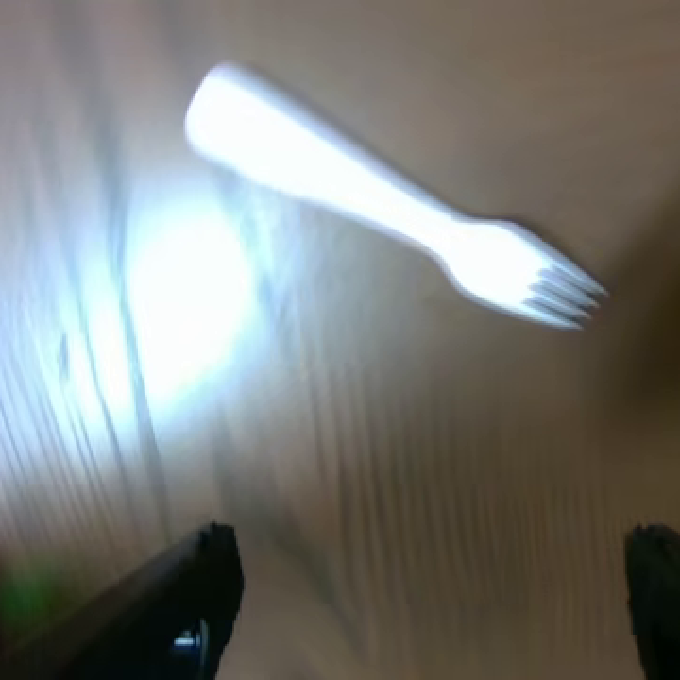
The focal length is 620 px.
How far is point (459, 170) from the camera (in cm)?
22.4
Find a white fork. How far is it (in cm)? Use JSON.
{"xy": [252, 129], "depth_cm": 22.6}
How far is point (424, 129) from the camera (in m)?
0.221
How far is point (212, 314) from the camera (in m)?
0.247
